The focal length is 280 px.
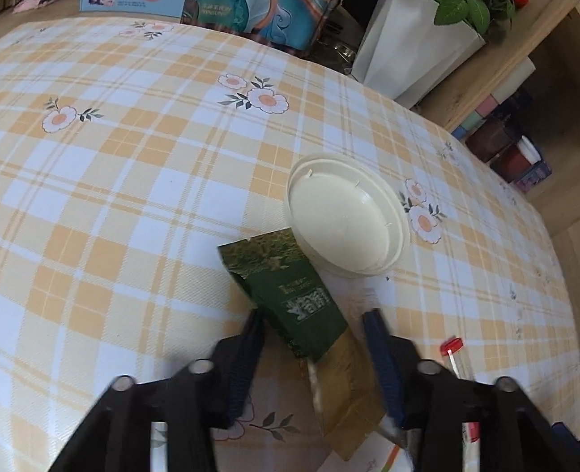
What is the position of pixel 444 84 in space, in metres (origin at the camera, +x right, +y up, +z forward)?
(0.251, 0.257, 0.357)

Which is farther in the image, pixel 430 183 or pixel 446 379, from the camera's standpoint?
pixel 430 183

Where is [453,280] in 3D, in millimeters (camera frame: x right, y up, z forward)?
(136, -37, 199)

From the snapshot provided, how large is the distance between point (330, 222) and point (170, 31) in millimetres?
296

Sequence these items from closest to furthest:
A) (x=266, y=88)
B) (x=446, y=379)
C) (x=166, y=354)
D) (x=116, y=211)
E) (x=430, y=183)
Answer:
1. (x=446, y=379)
2. (x=166, y=354)
3. (x=116, y=211)
4. (x=266, y=88)
5. (x=430, y=183)

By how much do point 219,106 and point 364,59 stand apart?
0.286 m

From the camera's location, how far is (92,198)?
12.4 centimetres

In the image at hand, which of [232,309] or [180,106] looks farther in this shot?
[180,106]

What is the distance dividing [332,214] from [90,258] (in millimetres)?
147

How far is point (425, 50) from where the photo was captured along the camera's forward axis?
10.91 inches

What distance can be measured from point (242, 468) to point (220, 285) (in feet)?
0.294

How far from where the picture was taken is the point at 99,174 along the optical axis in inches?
5.18

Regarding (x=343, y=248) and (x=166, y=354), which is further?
(x=343, y=248)

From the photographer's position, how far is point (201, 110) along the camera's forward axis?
7.29 inches

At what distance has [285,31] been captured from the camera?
0.282m

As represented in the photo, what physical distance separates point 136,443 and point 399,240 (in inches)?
7.22

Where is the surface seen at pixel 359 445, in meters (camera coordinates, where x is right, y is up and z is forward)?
(0.030, -0.095, 0.096)

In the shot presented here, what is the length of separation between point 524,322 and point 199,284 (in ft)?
1.108

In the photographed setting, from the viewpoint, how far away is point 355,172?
0.194 meters

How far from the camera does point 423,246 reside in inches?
7.98

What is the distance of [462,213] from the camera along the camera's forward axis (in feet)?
0.846

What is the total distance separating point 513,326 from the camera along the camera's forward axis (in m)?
0.209

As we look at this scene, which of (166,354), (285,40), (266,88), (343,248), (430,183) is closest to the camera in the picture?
(166,354)
